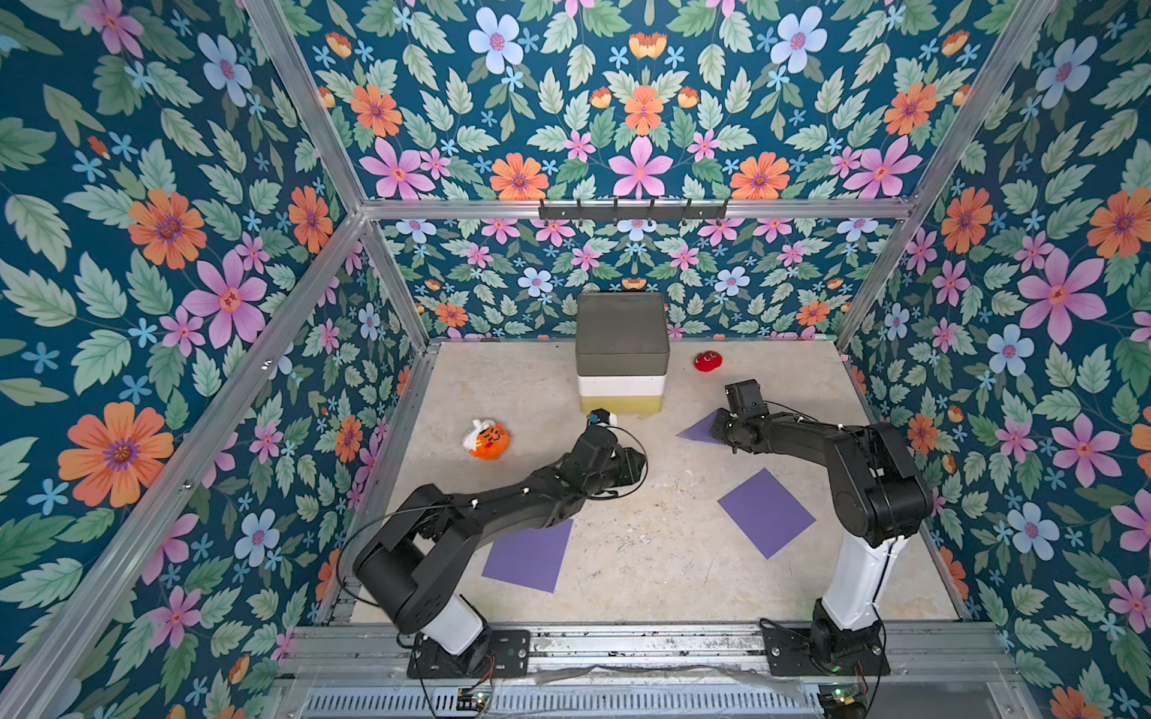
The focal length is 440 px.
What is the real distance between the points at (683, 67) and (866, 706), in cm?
109.3
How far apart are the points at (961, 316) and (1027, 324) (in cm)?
13.5
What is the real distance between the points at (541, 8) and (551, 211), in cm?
33.4
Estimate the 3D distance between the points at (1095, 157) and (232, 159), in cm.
124.8
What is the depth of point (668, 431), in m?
1.066
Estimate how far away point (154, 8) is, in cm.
55.1
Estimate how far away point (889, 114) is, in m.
0.822
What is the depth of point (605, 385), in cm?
99.4
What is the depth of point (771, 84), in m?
0.778
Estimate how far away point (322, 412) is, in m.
0.872
